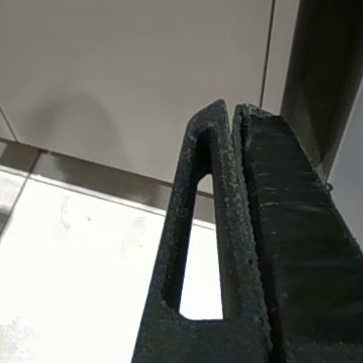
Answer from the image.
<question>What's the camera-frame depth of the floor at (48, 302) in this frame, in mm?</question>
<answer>~826 mm</answer>
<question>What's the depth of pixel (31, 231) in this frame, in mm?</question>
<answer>~862 mm</answer>
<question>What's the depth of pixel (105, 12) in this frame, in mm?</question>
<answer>~529 mm</answer>
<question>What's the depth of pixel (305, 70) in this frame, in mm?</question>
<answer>~542 mm</answer>
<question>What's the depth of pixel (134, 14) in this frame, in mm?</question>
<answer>~520 mm</answer>
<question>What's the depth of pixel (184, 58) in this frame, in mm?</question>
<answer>~554 mm</answer>
